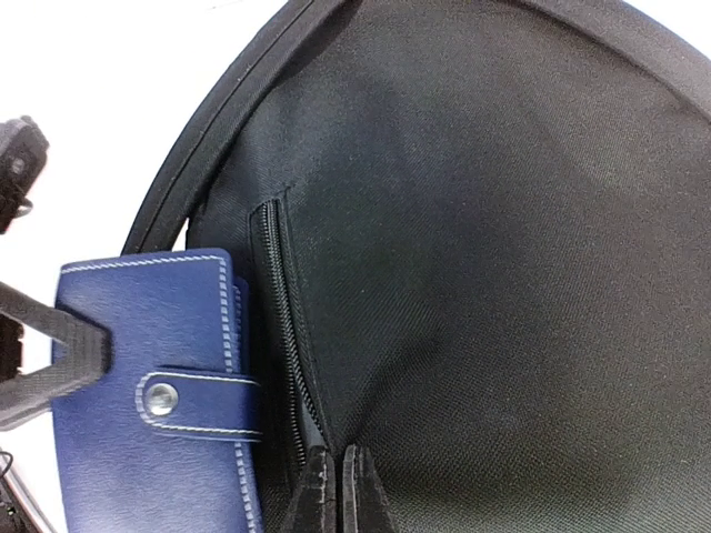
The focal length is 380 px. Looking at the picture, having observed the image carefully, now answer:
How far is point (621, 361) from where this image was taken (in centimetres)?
10.9

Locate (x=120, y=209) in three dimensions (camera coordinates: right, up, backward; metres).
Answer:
(-0.245, 0.063, -0.361)

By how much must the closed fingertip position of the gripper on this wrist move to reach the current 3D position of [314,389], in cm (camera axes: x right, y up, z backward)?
(-1.3, 1.0, -3.0)

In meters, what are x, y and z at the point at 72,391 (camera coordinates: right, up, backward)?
(-0.096, -0.043, -0.105)

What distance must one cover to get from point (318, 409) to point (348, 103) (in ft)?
0.46

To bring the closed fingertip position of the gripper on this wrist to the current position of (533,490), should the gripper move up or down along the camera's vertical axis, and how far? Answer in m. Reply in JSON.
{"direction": "down", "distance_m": 0.020}

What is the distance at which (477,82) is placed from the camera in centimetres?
16.8

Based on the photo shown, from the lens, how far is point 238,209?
0.564ft

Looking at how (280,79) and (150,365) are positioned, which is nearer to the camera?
(150,365)

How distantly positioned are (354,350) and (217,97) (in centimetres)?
15.1

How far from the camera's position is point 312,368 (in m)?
0.13

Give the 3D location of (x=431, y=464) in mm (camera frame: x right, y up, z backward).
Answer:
(27, -62, -108)

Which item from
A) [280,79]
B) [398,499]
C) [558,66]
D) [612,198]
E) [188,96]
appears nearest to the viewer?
[398,499]

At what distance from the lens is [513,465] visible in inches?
4.07

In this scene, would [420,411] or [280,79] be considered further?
[280,79]

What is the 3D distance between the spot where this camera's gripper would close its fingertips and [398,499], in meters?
0.03

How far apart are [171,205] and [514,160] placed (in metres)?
0.16

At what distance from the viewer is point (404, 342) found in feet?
0.42

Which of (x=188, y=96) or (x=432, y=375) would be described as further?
(x=188, y=96)

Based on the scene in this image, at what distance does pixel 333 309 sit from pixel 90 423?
0.10m

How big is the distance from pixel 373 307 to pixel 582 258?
0.08 metres

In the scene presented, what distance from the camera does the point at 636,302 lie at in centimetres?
11.6

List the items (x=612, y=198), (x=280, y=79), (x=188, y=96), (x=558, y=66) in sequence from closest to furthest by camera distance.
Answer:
(x=612, y=198) < (x=558, y=66) < (x=280, y=79) < (x=188, y=96)

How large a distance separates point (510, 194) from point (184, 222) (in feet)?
0.49

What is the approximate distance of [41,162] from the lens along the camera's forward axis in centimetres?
14.4

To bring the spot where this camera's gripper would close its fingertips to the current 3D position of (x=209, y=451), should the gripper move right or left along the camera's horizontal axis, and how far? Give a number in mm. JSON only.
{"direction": "left", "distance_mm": 44}

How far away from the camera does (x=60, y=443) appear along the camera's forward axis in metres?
0.10
